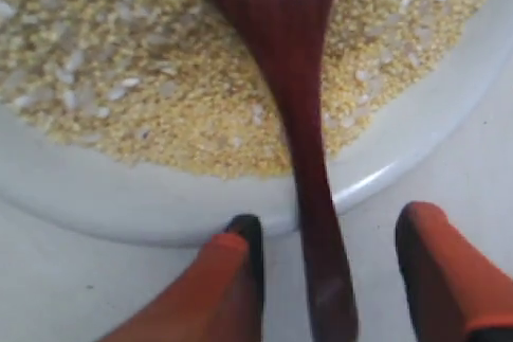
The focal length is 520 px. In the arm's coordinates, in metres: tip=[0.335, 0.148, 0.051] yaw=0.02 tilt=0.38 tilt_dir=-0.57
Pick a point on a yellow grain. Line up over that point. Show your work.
Yellow grain: at (98, 69)
Where the gripper would land: (328, 240)
Offset right in the image ≈ -0.043 m
Offset up in the image ≈ 0.043 m
Image right, in the arm's axes = (cos(yaw), sin(yaw)) = (cos(0.02), sin(0.02)) = (1.000, 0.020)
Image up, in the arm's axes = (-sin(yaw), cos(yaw)) = (-0.020, 1.000)
Move = offset right × image right + offset up × image up = -0.043 × (1.000, 0.020) + 0.043 × (-0.020, 1.000) = (-0.044, 0.042) m
Goal = tip + move = (0.335, 0.148) + (-0.044, 0.042) = (0.291, 0.190) m
Distance to move = √((-0.044)² + 0.042²) = 0.061 m
Lined up already (within 0.02 m)? 0.061 ≥ 0.02, so no
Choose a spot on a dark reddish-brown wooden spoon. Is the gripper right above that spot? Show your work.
Dark reddish-brown wooden spoon: at (293, 58)
Where the gripper would land: (328, 240)
Offset right in the image ≈ -0.005 m
Offset up in the image ≈ 0.043 m
Image right, in the arm's axes = (cos(yaw), sin(yaw)) = (cos(0.02), sin(0.02)) = (1.000, 0.020)
Image up, in the arm's axes = (-sin(yaw), cos(yaw)) = (-0.020, 1.000)
Move = offset right × image right + offset up × image up = -0.005 × (1.000, 0.020) + 0.043 × (-0.020, 1.000) = (-0.006, 0.043) m
Goal = tip + move = (0.335, 0.148) + (-0.006, 0.043) = (0.329, 0.191) m
Distance to move = √((-0.006)² + 0.043²) = 0.043 m
Lined up (within 0.02 m)? 0.043 ≥ 0.02, so no
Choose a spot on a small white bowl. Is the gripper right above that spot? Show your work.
Small white bowl: at (436, 133)
Where the gripper would land: (328, 240)
Offset right in the image ≈ 0.031 m
Offset up in the image ≈ 0.017 m
Image right, in the arm's axes = (cos(yaw), sin(yaw)) = (cos(0.02), sin(0.02)) = (1.000, 0.020)
Image up, in the arm's axes = (-sin(yaw), cos(yaw)) = (-0.020, 1.000)
Move = offset right × image right + offset up × image up = 0.031 × (1.000, 0.020) + 0.017 × (-0.020, 1.000) = (0.031, 0.018) m
Goal = tip + move = (0.335, 0.148) + (0.031, 0.018) = (0.366, 0.166) m
Distance to move = √(0.031² + 0.018²) = 0.036 m
Lined up (within 0.02 m)? 0.036 ≥ 0.02, so no
